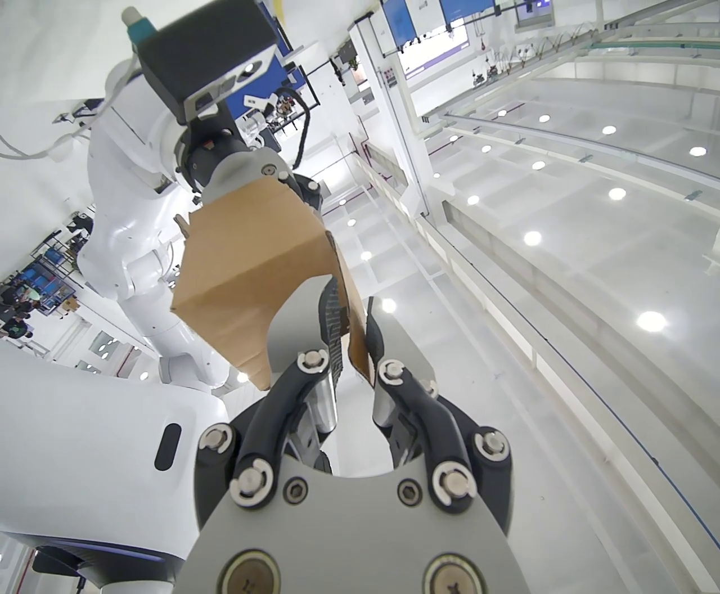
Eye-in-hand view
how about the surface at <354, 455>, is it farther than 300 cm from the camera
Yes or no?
yes
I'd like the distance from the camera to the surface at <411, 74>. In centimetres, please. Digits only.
561.6
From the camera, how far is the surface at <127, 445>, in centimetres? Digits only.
35.6
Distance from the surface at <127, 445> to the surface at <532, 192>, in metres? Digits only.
6.071
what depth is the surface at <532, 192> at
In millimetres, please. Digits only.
4710
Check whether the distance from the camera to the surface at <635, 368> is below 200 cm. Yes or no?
no
